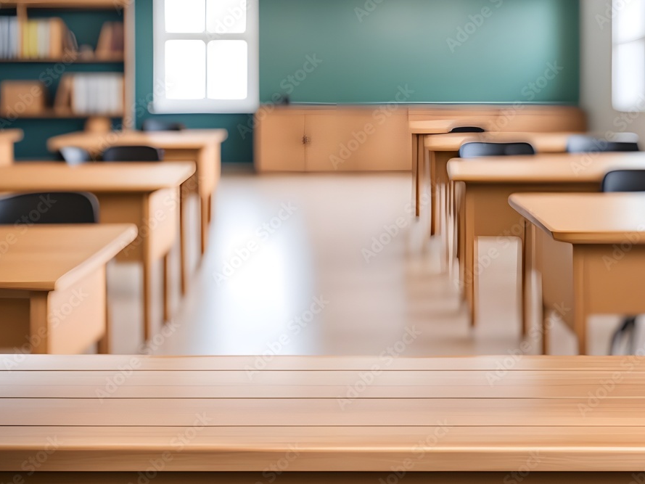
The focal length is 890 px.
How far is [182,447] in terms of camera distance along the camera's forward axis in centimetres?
83

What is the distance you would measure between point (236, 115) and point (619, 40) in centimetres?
465

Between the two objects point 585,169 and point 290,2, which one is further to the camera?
point 290,2

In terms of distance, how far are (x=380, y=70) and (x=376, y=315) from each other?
306 inches

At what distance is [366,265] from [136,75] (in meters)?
7.05

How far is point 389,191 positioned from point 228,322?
5.14 meters

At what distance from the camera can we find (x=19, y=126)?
10652 mm

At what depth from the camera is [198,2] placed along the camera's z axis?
1098 centimetres

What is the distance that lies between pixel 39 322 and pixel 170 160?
410cm

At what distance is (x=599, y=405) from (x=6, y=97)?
33.1 feet

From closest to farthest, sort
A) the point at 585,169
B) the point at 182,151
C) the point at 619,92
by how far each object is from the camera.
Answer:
1. the point at 585,169
2. the point at 182,151
3. the point at 619,92

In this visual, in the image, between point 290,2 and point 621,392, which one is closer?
point 621,392

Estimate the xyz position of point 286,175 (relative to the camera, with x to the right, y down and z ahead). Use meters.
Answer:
(-0.43, -0.78, 10.55)

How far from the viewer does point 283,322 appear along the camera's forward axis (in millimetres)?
3650

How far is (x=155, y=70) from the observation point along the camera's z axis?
36.3 ft

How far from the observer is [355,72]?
11.1 metres

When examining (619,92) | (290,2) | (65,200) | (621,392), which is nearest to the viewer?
(621,392)

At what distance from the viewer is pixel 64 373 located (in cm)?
108

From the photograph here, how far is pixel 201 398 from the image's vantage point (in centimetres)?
99

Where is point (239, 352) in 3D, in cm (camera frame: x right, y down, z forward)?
(-30, 39, 318)

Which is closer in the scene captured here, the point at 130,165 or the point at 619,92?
the point at 130,165

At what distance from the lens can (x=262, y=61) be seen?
11.1 m

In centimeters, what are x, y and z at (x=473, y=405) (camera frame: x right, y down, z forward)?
(16, 17, 95)
